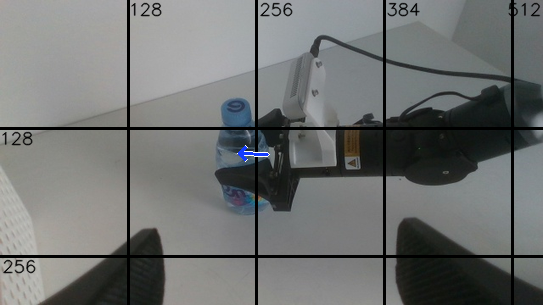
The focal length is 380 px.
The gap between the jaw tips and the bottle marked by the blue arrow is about 30.3 centimetres.
